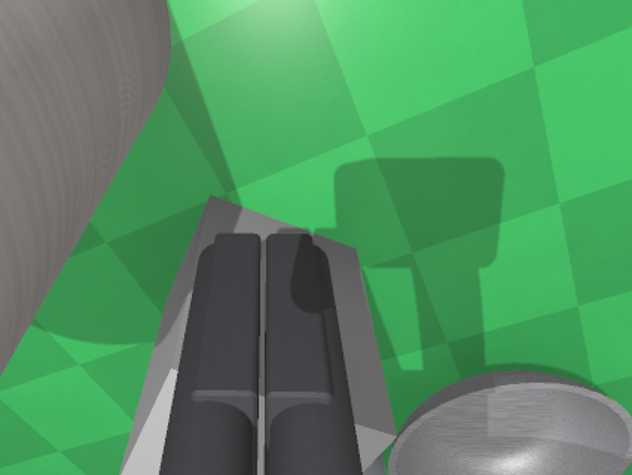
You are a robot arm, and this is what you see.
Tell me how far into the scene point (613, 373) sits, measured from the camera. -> The camera is separated from point (613, 373) by 22.0 centimeters.
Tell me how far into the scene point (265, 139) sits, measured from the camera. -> The camera is separated from point (265, 139) by 15.2 centimeters.
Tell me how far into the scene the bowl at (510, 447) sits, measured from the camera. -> The camera is separated from the bowl at (510, 447) by 24.0 centimeters.
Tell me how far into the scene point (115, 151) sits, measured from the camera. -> The camera is separated from point (115, 151) by 9.1 centimeters.
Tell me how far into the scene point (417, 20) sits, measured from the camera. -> The camera is separated from point (417, 20) by 13.6 centimeters.
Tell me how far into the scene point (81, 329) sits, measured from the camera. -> The camera is separated from point (81, 329) by 19.2 centimeters.
